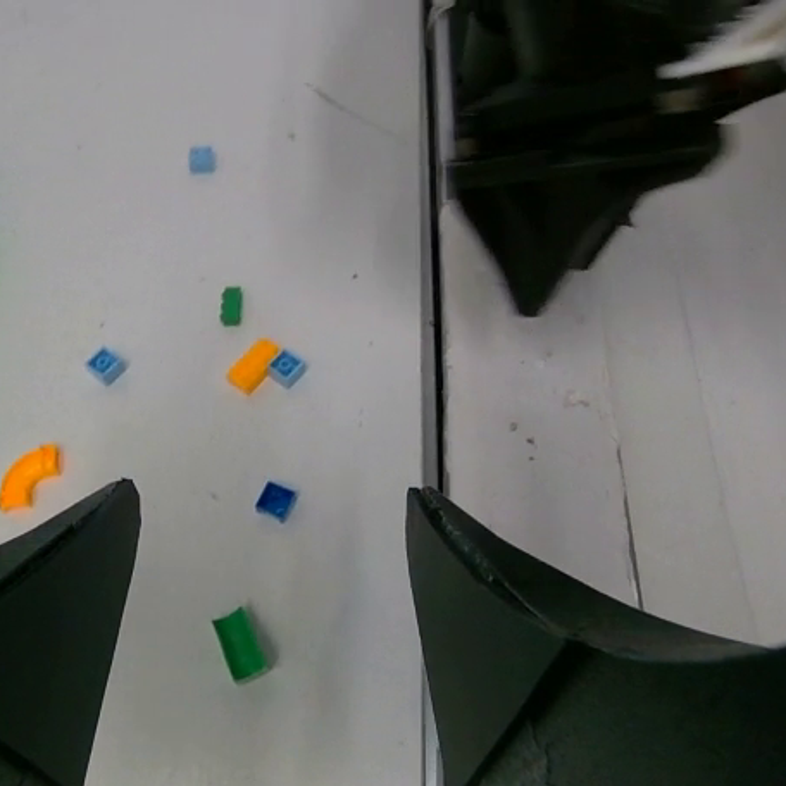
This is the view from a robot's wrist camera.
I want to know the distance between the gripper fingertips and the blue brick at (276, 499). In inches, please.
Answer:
8.0 in, roughly.
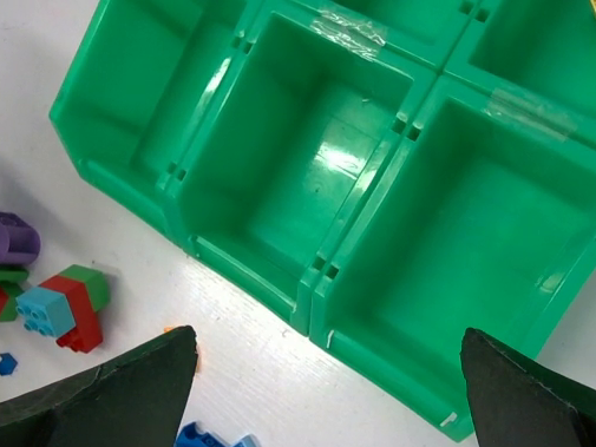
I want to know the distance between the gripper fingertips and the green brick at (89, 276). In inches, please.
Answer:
12.6 in, roughly.
